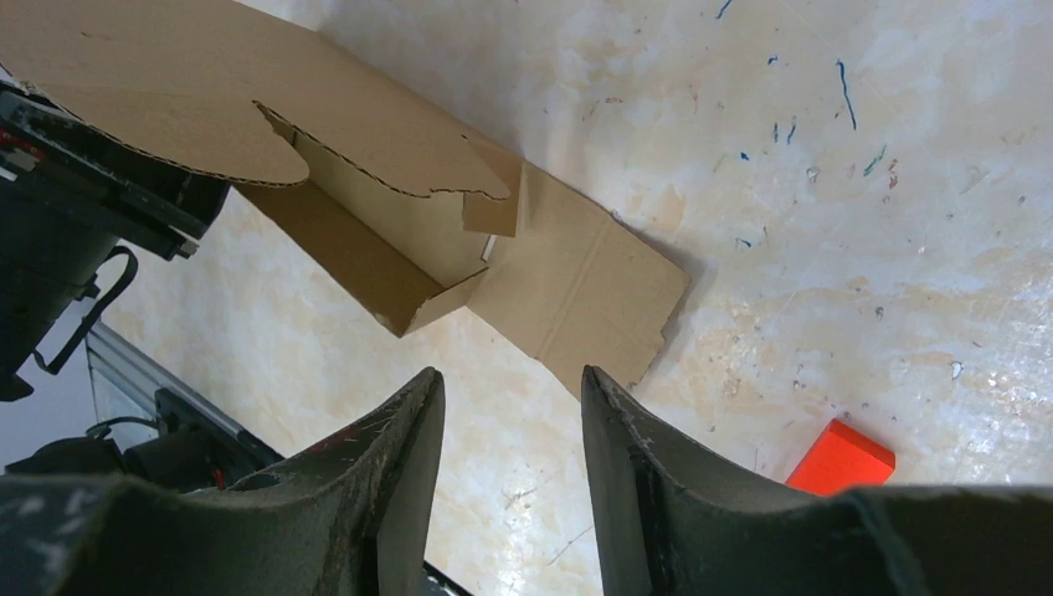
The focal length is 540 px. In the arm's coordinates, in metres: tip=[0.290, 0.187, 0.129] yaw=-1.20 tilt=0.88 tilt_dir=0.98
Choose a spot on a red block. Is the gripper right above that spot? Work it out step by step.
Red block: at (846, 462)
Where the gripper would land: (661, 308)
Gap right in the image ≈ 0.080 m
Gap up in the image ≈ -0.049 m
Image right, in the arm's axes = (cos(yaw), sin(yaw)) = (cos(-1.20), sin(-1.20)) = (0.362, -0.932)
Image up, in the arm's axes = (-sin(yaw), cos(yaw)) = (0.932, 0.362)
Move = gap right · image right + gap up · image up = 0.080 · (0.362, -0.932) + (-0.049) · (0.932, 0.362) = (-0.017, -0.092) m
Target = tip + move = (0.290, 0.187) + (-0.017, -0.092) = (0.273, 0.095) m
Length of the move = √((-0.017)² + (-0.092)²) = 0.094 m
Lined up (within 0.02 m)? 0.094 ≥ 0.02, so no
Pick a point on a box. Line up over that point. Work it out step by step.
Box: at (436, 224)
Where the gripper would land: (661, 308)
Gap right in the image ≈ -0.134 m
Gap up in the image ≈ 0.034 m
Image right, in the arm's axes = (cos(yaw), sin(yaw)) = (cos(-1.20), sin(-1.20)) = (0.362, -0.932)
Image up, in the arm's axes = (-sin(yaw), cos(yaw)) = (0.932, 0.362)
Move = gap right · image right + gap up · image up = -0.134 · (0.362, -0.932) + 0.034 · (0.932, 0.362) = (-0.017, 0.137) m
Target = tip + move = (0.290, 0.187) + (-0.017, 0.137) = (0.273, 0.324) m
Length of the move = √((-0.017)² + 0.137²) = 0.138 m
Already lined up (within 0.02 m)? 0.138 ≥ 0.02, so no
